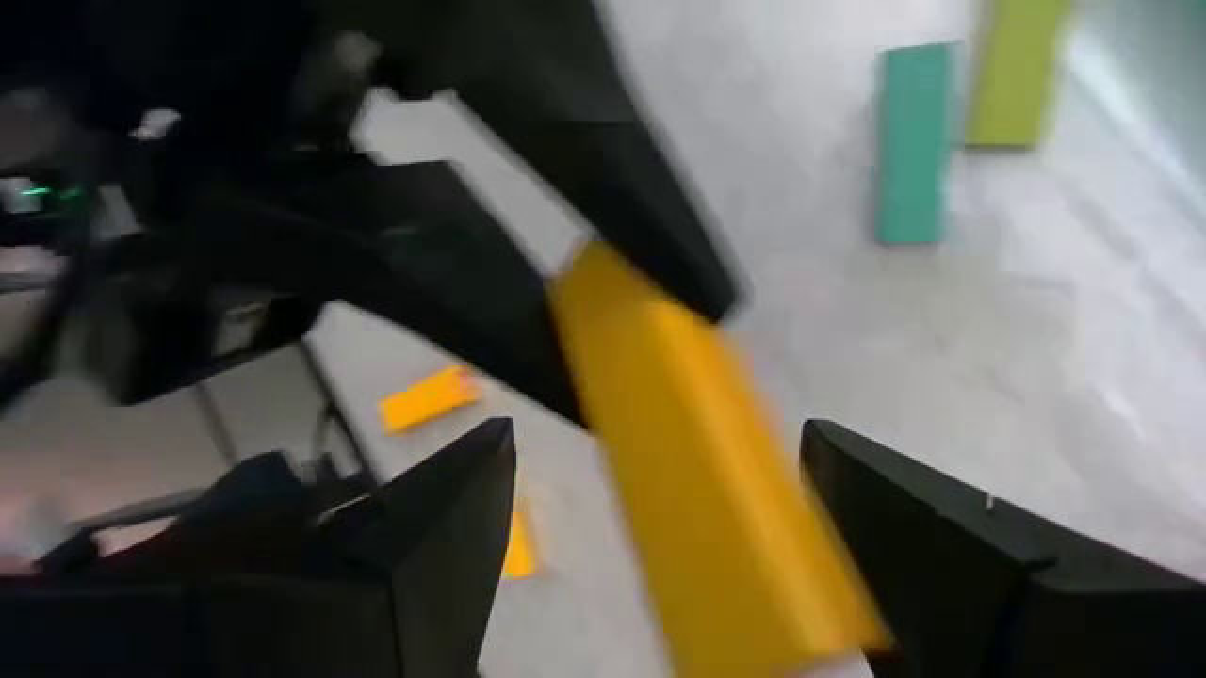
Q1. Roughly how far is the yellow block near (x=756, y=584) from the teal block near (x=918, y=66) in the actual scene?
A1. Approx. 23.6 centimetres

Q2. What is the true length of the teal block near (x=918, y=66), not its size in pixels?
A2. Approx. 7.5 centimetres

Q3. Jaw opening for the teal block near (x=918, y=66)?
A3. Approx. 2.6 centimetres

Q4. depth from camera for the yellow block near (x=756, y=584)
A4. Approx. 6.7 centimetres

